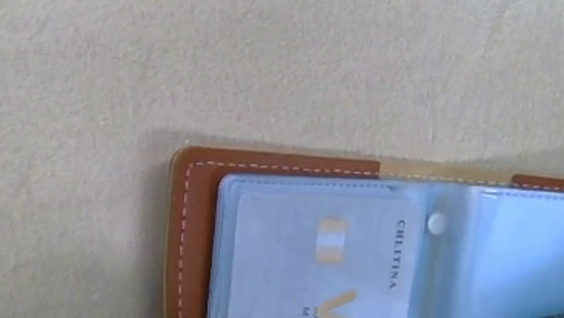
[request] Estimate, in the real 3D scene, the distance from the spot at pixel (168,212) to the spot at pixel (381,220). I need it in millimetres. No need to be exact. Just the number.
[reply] 53
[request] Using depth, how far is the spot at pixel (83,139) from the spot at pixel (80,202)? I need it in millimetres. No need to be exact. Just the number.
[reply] 14
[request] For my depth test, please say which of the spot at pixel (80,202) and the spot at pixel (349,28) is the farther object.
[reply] spot at pixel (349,28)
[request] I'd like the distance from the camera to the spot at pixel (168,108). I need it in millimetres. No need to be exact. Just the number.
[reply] 153
